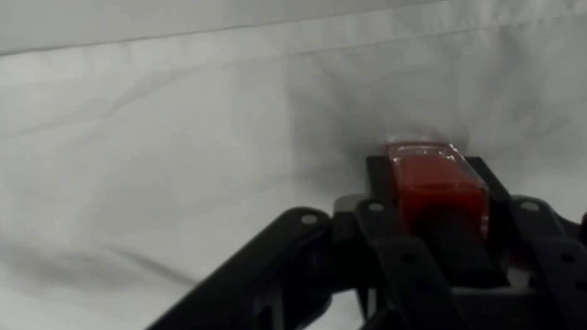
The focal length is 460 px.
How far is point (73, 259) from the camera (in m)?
0.185
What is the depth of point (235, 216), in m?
0.182
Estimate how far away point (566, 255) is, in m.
0.099
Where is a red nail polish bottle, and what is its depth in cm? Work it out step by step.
Pixel: (440, 189)
Endpoints: (392, 183), (488, 191)
Size in pixels = sqrt((488 - 392)**2 + (191 - 183)**2) = 96 px
True size ~ 2.8 cm
Depth = focal length * true size / size in pixels = 460 * 2.8 / 96 = 13.4 cm
